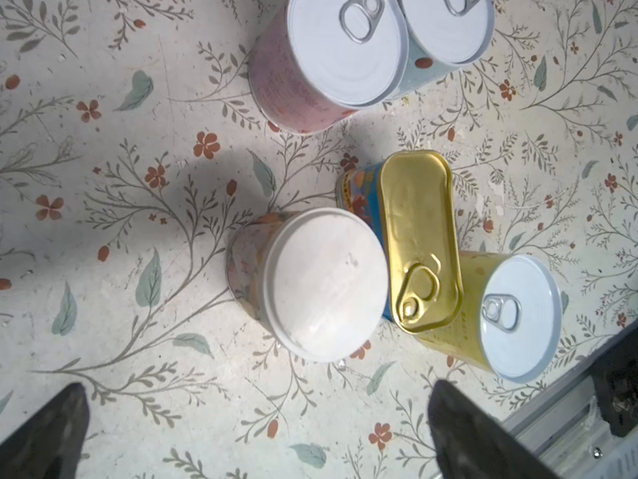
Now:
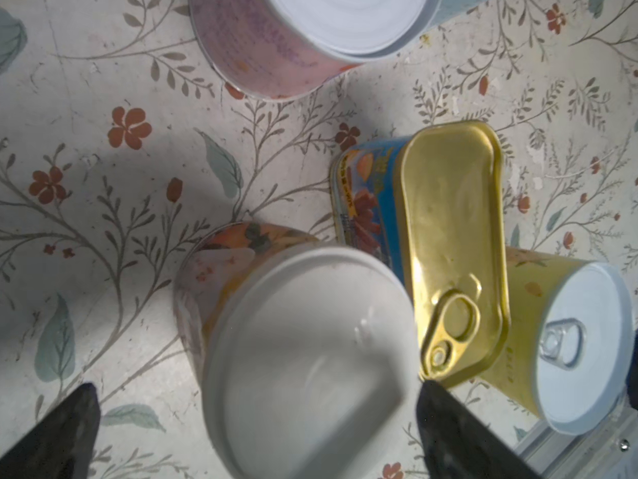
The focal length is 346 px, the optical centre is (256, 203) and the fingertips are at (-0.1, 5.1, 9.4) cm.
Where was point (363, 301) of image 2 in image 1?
[352, 239]
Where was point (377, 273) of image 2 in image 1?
[360, 225]
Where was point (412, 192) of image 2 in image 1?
[389, 193]
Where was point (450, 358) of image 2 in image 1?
[418, 312]
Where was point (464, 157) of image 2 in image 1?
[426, 175]
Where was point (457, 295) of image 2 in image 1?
[421, 267]
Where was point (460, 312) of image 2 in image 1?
[424, 279]
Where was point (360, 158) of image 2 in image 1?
[356, 174]
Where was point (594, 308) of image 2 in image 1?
[528, 291]
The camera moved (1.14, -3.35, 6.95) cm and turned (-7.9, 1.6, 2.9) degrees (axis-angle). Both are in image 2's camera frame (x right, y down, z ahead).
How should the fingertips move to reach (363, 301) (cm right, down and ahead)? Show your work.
Match in image 1: (352, 239)
Lens distortion: small
Without the rotation = (352, 239) rotated by (7.9, -1.6, -2.9) degrees = (342, 186)
Shift in y = 186 - 301 = -115 px
Pixels from centre = 186 - 203 = -17 px
Depth = (focal length · move down - pixels from centre · move ahead) / shift = (346 · (-3.35) - (-17) · 6.95) / (-115) = (-1159.1 - (-118.15)) / (-115) = -1040.95 / (-115) = 9.1 cm
Right of the camera ≈ 2.8 cm
Down from the camera ≈ 2.4 cm
From the fingertips = (right, down, depth) - fingertips = (2.8, 2.4, 9.1) - (-0.1, 5.1, 9.4) = (2.9, -2.7, -0.3) cm
Between the fingers? no
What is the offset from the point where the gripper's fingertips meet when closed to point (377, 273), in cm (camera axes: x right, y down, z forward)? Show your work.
Match in image 1: (360, 225)
Lens distortion: small
Without the rotation = (360, 225) rotated by (7.9, -1.6, -2.9) degrees = (349, 172)
Shift in y = 172 - 273 = -101 px
Pixels from centre = 172 - 203 = -31 px
Depth = (focal length · move down - pixels from centre · move ahead) / shift = (346 · (-3.35) - (-31) · 6.95) / (-101) = (-1159.1 - (-215.45)) / (-101) = -943.65 / (-101) = 9.3 cm
Right of the camera = (x - centre x) · depth / focal length = (377 - 256) · 9.3 / 346 = 3.3 cm
Down from the camera = (y - centre y) · depth / focal length = (273 - 203) · 9.3 / 346 = 1.9 cm
From the fingertips = (right, down, depth) - fingertips = (3.3, 1.9, 9.3) - (-0.1, 5.1, 9.4) = (3.4, -3.2, -0.1) cm
Between the fingers? no
